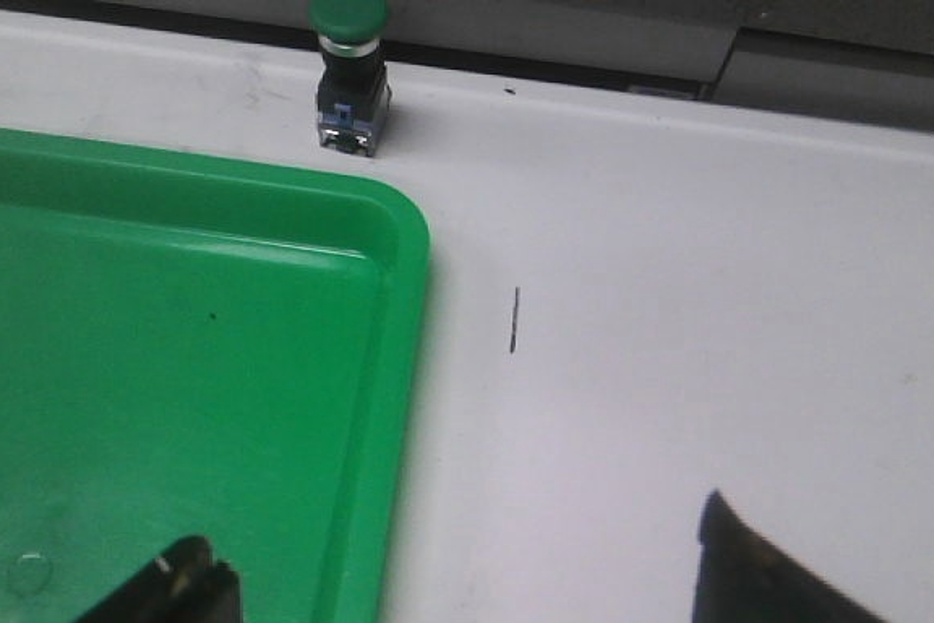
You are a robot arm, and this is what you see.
**Question:** Which way to the green tray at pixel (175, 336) from the tool tip, left or right?
**Answer:** left

**Question:** The green tray: still ahead of the fingertips after they advance 300 millimeters in the direction they face? Reply YES or NO.
**Answer:** NO

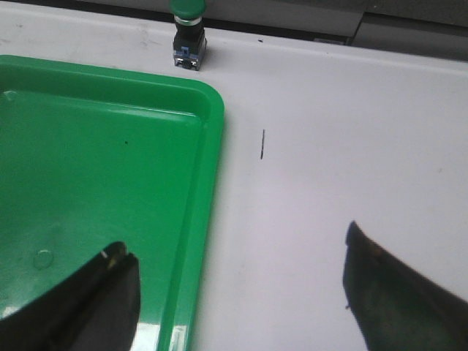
**Question:** Which way to the green tray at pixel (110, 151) from the tool tip, left or right?
**Answer:** left

**Question:** The green tray: still ahead of the fingertips after they advance 600 millimeters in the direction they face? Reply YES or NO.
**Answer:** NO

